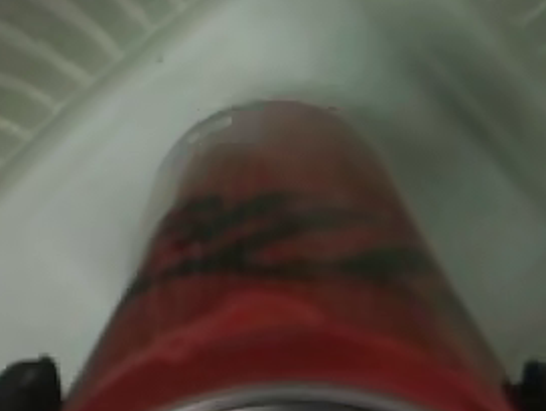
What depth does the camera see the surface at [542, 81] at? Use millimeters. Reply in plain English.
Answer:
Along the camera's viewing axis, the surface at [542, 81] is 253 mm out.
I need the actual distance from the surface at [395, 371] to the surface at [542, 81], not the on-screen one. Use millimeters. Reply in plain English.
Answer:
The straight-line distance between the surface at [395, 371] and the surface at [542, 81] is 184 mm.
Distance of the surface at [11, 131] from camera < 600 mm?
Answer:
yes
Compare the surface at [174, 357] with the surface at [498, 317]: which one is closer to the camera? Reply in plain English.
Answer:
Between the surface at [174, 357] and the surface at [498, 317], the one more in the foreground is the surface at [174, 357].
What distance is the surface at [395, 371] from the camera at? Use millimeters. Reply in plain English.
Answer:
Looking through the camera, the surface at [395, 371] is about 84 mm away.
